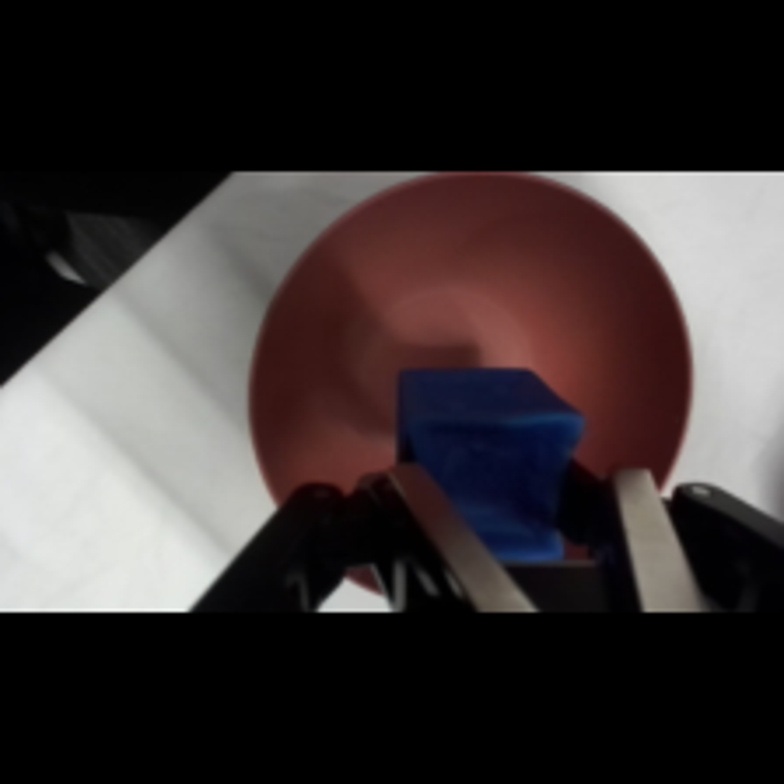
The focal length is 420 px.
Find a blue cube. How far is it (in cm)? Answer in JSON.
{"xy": [502, 446], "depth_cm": 12.4}
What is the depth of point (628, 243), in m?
0.157
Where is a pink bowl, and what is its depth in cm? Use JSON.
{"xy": [442, 271], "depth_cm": 20.2}
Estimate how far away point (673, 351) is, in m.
0.167
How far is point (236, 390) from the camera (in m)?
0.215
